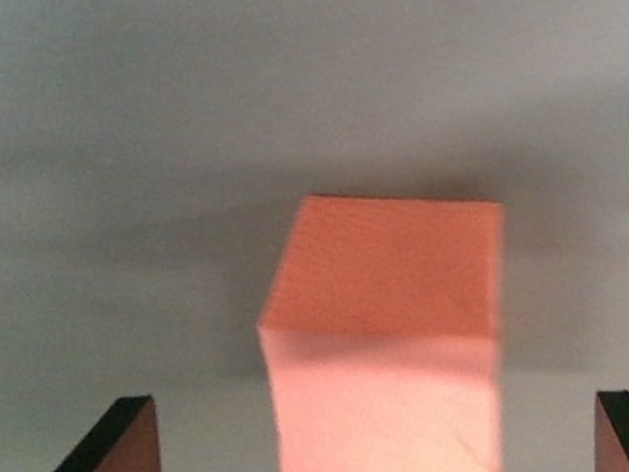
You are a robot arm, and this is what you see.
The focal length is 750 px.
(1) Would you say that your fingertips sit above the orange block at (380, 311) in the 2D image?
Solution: No.
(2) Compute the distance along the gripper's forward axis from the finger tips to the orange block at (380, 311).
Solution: 2.5 cm.
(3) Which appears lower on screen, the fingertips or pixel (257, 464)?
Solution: Pixel (257, 464).
